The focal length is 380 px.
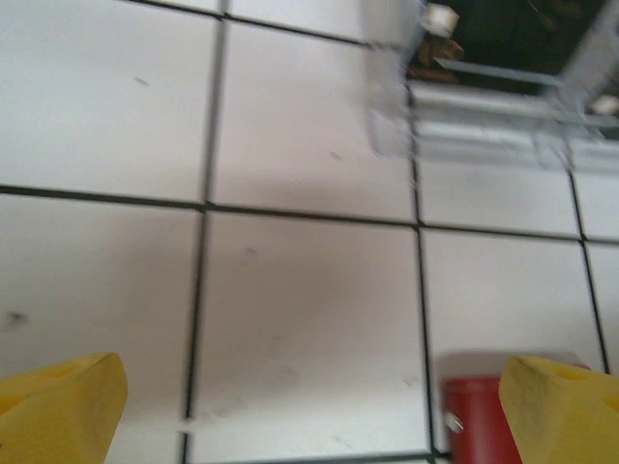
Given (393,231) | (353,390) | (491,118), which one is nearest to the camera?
(353,390)

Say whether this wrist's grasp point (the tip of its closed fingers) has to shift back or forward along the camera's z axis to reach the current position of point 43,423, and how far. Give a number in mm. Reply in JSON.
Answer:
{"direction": "back", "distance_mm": 26}

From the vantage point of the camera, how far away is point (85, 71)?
16.5 centimetres

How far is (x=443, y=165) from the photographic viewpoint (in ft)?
0.647

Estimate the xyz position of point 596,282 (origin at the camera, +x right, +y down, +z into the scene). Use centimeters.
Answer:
(15.3, 2.6, 20.1)

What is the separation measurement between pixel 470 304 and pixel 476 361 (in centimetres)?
2.6

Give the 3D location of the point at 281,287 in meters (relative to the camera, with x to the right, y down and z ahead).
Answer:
(-0.011, 0.022, 0.161)

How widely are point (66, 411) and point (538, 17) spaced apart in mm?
211

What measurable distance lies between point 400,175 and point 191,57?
0.115 meters

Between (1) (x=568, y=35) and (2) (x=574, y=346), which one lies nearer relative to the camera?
(1) (x=568, y=35)

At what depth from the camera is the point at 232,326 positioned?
0.152 meters

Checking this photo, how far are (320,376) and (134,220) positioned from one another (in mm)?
98

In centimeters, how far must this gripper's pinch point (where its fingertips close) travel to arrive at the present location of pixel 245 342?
6.4

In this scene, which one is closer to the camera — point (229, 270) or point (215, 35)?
point (229, 270)

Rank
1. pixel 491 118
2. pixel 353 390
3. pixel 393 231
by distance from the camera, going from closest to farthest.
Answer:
pixel 353 390 < pixel 393 231 < pixel 491 118

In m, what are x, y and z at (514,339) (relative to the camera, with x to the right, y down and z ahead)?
(0.098, 0.050, 0.181)

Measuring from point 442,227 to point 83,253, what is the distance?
0.519 ft

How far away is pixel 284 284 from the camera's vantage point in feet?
0.530

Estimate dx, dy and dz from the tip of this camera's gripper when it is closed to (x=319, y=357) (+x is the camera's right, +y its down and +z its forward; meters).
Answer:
(0.004, 0.016, 0.064)

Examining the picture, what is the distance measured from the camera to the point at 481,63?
0.171 metres

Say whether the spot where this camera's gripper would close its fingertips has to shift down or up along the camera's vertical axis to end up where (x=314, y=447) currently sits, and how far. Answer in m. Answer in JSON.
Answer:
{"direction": "down", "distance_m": 0.049}

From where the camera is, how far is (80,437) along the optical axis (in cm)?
7.8

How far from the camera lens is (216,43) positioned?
0.184 metres

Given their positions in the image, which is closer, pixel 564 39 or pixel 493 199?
pixel 564 39

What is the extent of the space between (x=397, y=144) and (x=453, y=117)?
4.0cm

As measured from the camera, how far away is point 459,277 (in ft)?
0.599

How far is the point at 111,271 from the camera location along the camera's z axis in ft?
0.482
